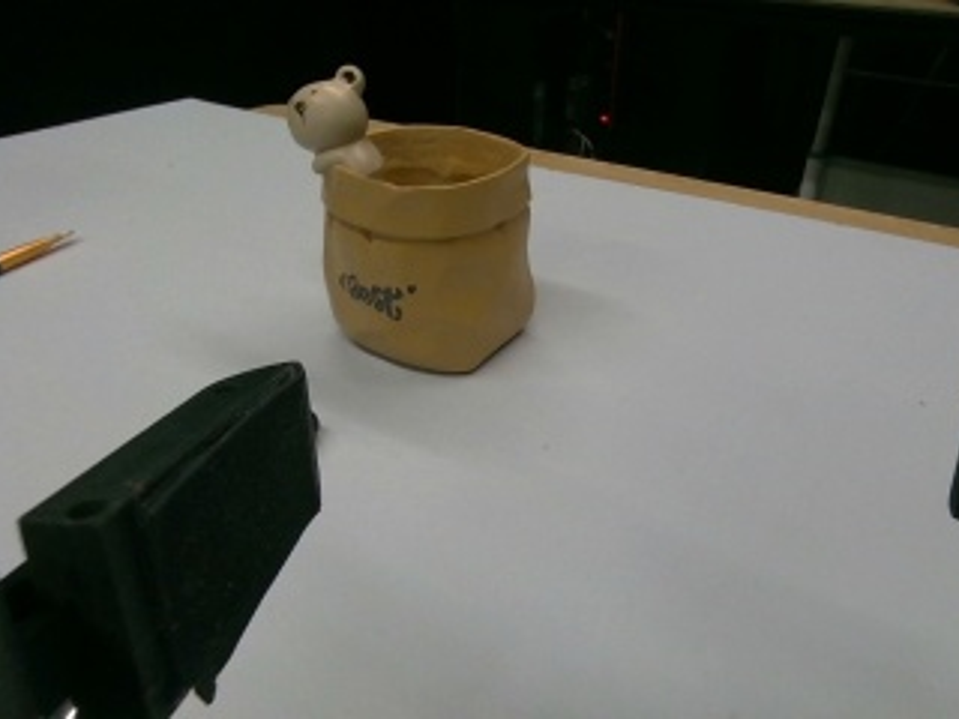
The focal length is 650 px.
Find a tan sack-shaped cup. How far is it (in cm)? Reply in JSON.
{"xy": [430, 256], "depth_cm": 22.6}
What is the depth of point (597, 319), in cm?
29.6
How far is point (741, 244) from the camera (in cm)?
37.2
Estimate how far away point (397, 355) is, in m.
0.25
